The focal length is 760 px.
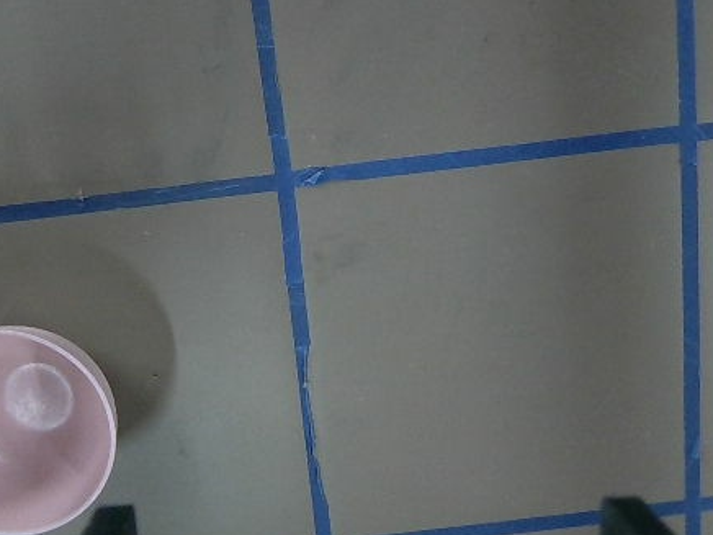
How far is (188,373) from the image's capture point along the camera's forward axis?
45.7 centimetres

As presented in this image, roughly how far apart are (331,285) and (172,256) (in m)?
0.095

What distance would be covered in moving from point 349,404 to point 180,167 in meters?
0.176

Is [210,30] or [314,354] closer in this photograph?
[210,30]

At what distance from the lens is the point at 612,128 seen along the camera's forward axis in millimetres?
445

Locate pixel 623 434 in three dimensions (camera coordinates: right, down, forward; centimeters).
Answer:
(16.6, 10.4, 48.7)

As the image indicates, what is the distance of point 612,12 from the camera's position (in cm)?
43.0

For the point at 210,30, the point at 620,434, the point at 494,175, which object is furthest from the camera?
the point at 620,434

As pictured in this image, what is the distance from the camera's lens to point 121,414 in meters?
0.461

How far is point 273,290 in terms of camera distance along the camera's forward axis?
450mm

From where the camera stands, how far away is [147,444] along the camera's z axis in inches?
18.35

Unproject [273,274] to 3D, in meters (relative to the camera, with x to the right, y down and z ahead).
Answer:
(-0.049, 0.004, 0.447)

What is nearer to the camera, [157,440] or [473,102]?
[473,102]

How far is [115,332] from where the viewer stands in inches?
17.67

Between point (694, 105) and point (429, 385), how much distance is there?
223 mm

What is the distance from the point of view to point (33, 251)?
434 mm

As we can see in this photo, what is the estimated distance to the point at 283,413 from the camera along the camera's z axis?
0.467 m

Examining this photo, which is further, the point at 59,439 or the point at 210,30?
the point at 59,439

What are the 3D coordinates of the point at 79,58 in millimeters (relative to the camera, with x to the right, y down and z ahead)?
(-155, -117, 412)

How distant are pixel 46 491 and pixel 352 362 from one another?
196 millimetres

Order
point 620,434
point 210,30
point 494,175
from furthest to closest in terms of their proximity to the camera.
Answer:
point 620,434 → point 494,175 → point 210,30

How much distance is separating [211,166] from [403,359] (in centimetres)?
16.2

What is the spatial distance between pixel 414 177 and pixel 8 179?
0.234 metres
